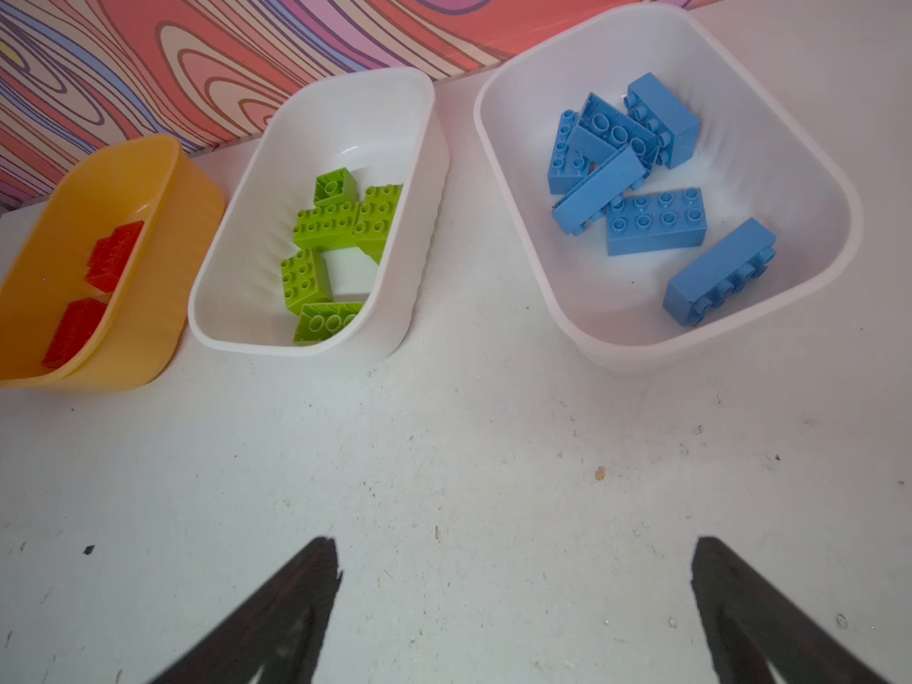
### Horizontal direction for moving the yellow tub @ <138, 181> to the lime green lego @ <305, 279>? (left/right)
Right.

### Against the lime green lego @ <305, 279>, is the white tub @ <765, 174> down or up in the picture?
Up.

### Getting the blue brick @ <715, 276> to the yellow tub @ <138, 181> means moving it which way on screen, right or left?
Left.

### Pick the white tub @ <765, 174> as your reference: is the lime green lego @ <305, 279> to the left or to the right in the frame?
Left.

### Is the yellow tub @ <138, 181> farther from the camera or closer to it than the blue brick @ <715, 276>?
Farther.

